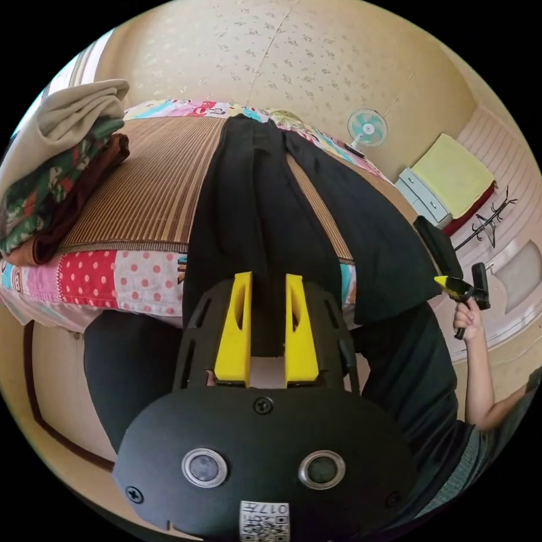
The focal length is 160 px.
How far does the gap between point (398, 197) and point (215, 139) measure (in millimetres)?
1310

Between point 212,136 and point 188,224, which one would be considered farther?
point 212,136

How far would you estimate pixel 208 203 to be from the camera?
25.7 cm

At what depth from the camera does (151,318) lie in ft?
0.627

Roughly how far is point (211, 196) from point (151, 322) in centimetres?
23.2

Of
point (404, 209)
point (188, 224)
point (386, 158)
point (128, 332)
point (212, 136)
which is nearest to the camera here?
point (128, 332)

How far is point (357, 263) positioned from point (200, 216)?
295mm

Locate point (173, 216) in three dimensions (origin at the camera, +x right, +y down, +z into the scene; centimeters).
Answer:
(-15.8, -9.0, 23.1)

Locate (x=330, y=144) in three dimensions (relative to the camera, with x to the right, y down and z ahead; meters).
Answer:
(0.517, -1.112, 1.141)

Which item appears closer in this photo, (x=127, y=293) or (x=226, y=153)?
(x=127, y=293)

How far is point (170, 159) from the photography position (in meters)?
0.324

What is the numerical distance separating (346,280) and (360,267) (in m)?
0.039

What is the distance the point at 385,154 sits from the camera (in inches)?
63.48

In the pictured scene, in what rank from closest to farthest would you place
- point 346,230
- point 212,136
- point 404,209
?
1. point 346,230
2. point 212,136
3. point 404,209

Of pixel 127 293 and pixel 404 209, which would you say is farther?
pixel 404 209

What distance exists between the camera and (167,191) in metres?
0.257

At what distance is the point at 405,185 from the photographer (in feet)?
5.950

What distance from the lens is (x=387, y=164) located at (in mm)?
1759

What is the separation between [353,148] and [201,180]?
1890 millimetres

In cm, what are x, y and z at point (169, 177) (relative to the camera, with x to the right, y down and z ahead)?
(-21.9, -20.5, 28.2)

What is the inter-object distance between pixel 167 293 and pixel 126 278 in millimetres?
66

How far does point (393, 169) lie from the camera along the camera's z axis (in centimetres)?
182.7

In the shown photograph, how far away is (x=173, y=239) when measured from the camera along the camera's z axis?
0.210 meters
